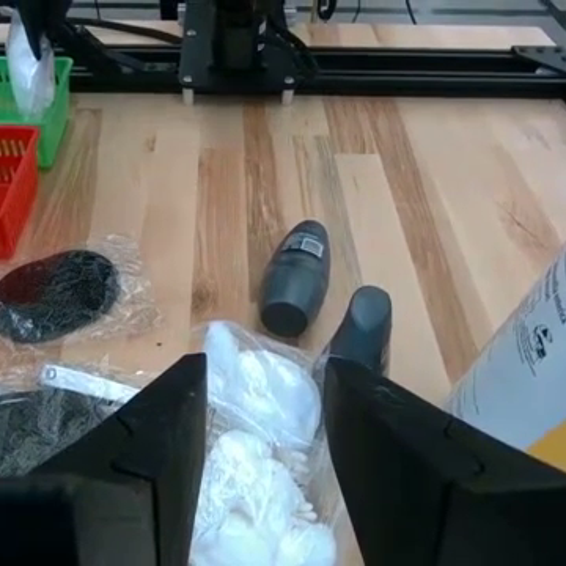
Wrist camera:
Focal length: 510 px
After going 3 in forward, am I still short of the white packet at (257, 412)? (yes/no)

yes

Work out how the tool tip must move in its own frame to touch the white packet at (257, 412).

right: 0.4 in, then down: 4.1 in, then forward: 5.3 in

